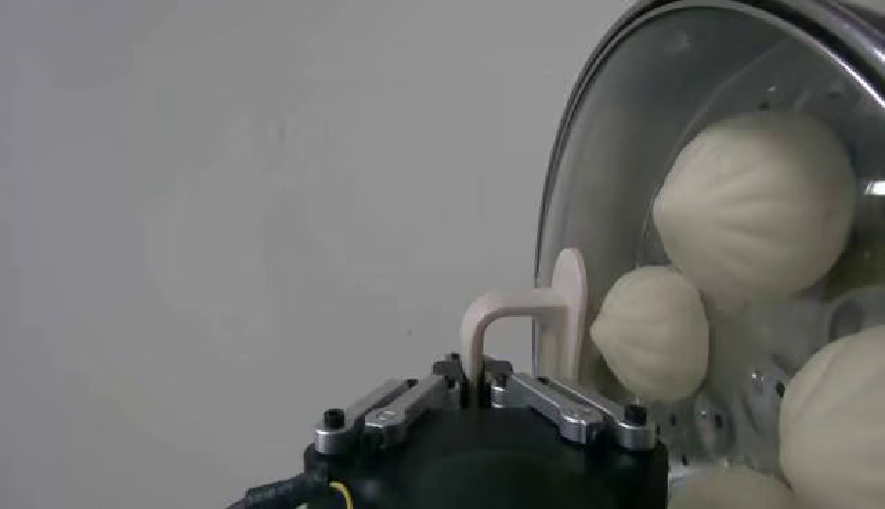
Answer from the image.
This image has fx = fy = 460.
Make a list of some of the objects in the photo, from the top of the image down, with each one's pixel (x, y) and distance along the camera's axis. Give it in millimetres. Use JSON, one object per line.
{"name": "metal steamer pot", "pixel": [667, 71], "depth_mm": 213}
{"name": "white steamed bun", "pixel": [758, 206], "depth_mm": 166}
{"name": "white steamed bun", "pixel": [651, 329], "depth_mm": 242}
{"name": "white steamed bun", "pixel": [831, 422], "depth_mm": 114}

